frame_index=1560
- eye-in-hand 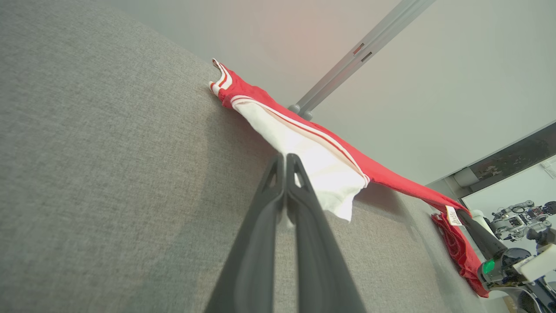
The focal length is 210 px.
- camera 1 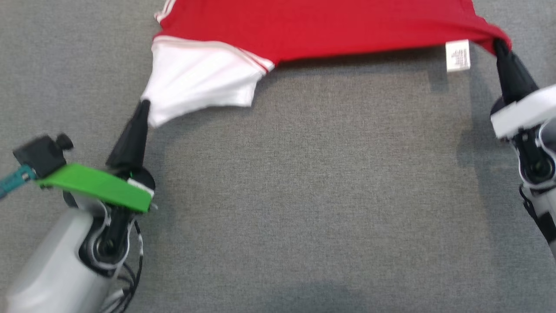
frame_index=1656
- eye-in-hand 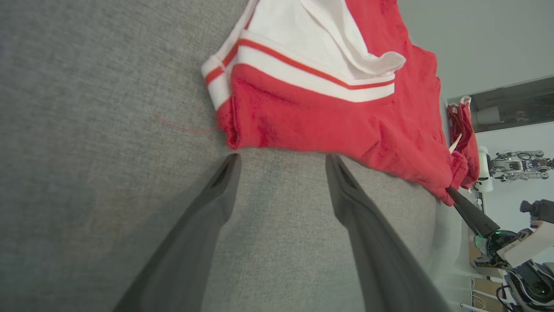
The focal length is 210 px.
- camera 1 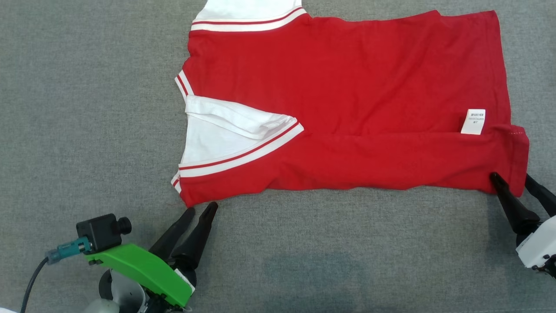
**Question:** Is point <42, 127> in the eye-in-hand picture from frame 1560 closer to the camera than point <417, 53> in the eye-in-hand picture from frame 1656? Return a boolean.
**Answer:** true

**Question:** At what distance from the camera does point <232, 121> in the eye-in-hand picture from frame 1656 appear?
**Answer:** 0.100 meters

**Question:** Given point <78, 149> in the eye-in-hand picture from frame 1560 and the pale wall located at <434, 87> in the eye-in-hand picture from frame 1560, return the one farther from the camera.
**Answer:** the pale wall located at <434, 87> in the eye-in-hand picture from frame 1560

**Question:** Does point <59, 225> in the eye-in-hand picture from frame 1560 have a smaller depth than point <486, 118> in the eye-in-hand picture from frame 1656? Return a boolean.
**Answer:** true

